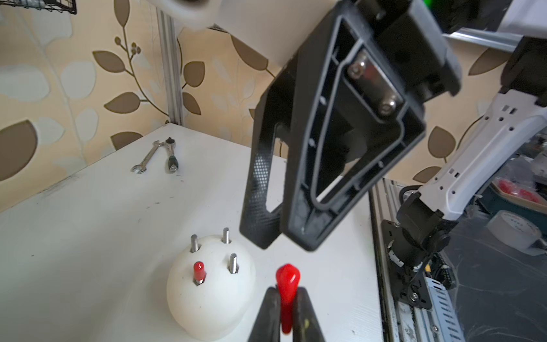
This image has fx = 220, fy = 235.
* **point-to-point distance pixel [289, 268]–the red sleeve @ [287, 278]:** 0.5 cm.
* **pixel [88, 16] distance to camera:** 50.3 cm.
* **camera range to pixel [287, 284]:** 9.2 cm.
* **the red sleeve @ [287, 278] distance to camera:** 9.4 cm.
* **pixel [412, 10] z-depth:** 8.8 cm.
